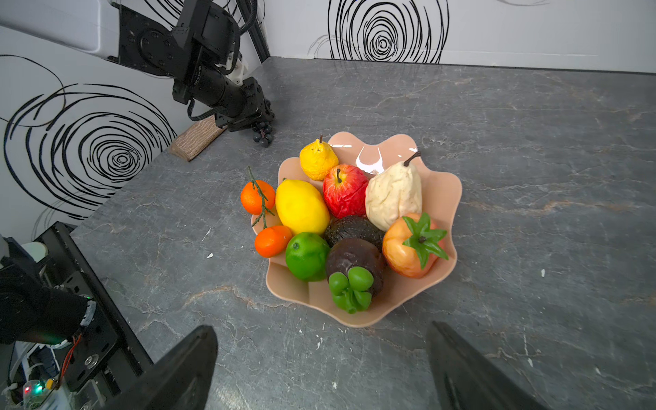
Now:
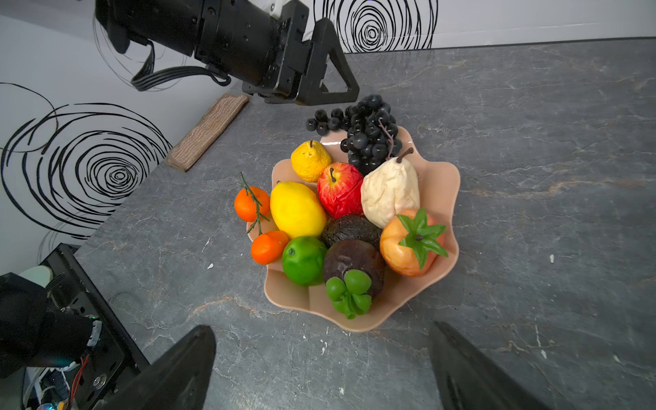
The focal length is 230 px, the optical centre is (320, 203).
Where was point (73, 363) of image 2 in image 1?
[64, 341]
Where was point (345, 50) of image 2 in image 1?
[356, 57]
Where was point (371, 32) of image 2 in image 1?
[382, 42]
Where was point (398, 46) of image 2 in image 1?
[407, 58]
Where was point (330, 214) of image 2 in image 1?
[333, 214]
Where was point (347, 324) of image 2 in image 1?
[346, 319]
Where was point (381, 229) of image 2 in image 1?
[384, 230]
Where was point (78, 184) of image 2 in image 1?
[80, 164]
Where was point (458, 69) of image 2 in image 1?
[464, 86]
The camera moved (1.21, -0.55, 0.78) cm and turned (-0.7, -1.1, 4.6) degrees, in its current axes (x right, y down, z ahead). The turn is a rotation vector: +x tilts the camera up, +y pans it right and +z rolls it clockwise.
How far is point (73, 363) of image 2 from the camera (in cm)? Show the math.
In image 1: (64, 341)
Lens distortion: small, but non-square pixels can throw off triangulation
Estimated depth ≈ 32.4 cm
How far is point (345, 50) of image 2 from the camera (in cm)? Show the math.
In image 1: (356, 57)
Lens distortion: small, but non-square pixels can throw off triangulation
Estimated depth ≈ 64.1 cm
